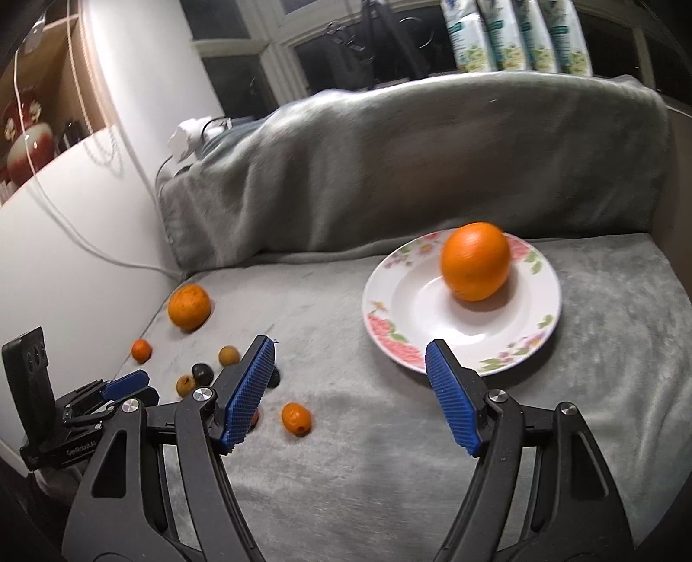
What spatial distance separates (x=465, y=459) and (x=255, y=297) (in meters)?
0.320

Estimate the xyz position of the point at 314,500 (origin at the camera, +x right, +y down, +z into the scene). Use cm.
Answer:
(-2.4, 16.1, 13.6)

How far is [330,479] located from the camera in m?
0.147

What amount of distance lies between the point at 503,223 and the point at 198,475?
334mm

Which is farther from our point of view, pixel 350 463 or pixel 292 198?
pixel 292 198

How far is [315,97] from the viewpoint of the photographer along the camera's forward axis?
0.273 m

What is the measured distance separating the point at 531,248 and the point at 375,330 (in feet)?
0.563

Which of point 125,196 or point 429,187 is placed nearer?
point 429,187

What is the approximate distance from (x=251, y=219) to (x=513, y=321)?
1.131 ft

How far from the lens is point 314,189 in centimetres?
32.7

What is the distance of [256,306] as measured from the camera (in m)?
0.344

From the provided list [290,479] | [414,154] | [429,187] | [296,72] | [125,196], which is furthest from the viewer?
[296,72]

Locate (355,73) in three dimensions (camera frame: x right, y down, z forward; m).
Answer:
(0.032, -0.808, 0.857)

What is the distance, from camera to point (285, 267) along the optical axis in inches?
15.57

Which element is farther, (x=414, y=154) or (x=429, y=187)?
(x=429, y=187)

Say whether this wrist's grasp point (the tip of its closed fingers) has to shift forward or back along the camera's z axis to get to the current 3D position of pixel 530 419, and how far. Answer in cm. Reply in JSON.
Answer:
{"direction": "back", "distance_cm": 6.9}

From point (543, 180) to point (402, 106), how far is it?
17.1cm

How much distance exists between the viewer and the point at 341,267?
1.137 feet

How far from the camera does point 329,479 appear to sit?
148 millimetres

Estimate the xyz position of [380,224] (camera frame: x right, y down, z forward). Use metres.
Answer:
(0.041, -0.060, 0.326)

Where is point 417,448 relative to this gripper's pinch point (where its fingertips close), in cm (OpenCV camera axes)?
(4.7, 8.4, 2.0)

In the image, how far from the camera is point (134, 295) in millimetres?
395

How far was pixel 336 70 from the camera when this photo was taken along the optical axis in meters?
0.858

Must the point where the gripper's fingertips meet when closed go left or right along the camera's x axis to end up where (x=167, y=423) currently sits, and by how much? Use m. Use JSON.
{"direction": "left", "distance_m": 0.058}

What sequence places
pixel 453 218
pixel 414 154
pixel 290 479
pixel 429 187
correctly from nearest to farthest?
pixel 290 479, pixel 414 154, pixel 429 187, pixel 453 218

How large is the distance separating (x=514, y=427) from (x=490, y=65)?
0.455 metres

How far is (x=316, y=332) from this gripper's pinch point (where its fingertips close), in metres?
0.149
